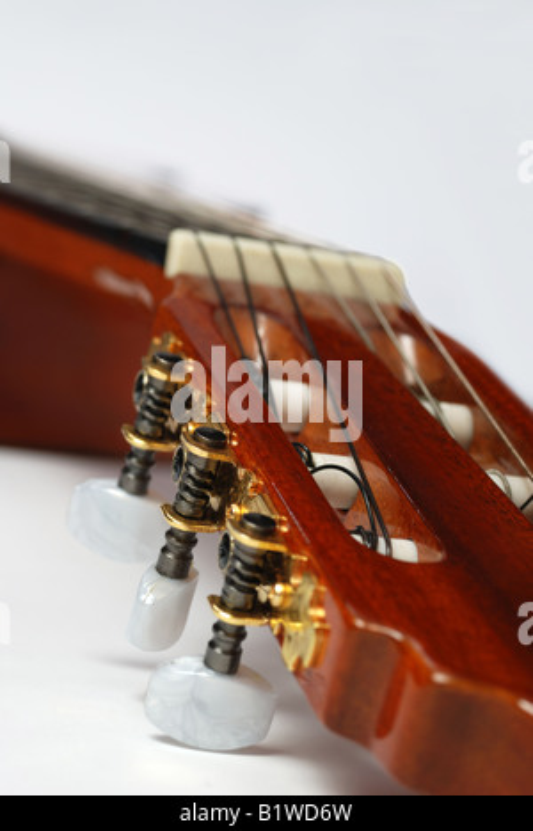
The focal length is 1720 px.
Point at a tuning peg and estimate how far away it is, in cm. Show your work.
Pixel: (210, 705)
Edge pixels: (148, 693), (272, 718)
Size in pixels = √((272 - 148)² + (718 - 693)²) = 126 px
Actual size ≈ 2.2 cm
Distance = focal length · actual size / size in pixels = 1720 · 2.2 / 126 = 30.0 cm
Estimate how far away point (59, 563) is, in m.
0.377
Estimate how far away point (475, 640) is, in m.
0.259
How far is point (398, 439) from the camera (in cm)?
31.3
